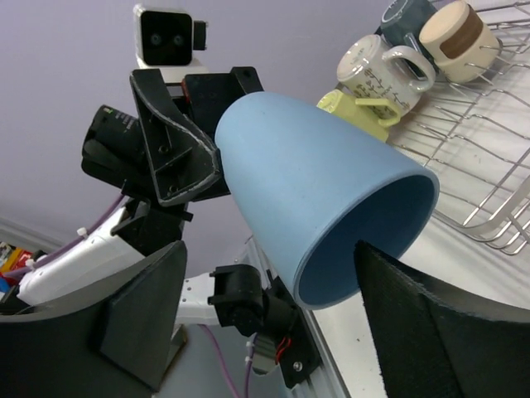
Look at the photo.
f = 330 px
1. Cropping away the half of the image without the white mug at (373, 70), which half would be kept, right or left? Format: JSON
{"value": "right"}
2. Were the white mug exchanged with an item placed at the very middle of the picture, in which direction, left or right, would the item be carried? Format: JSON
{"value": "right"}
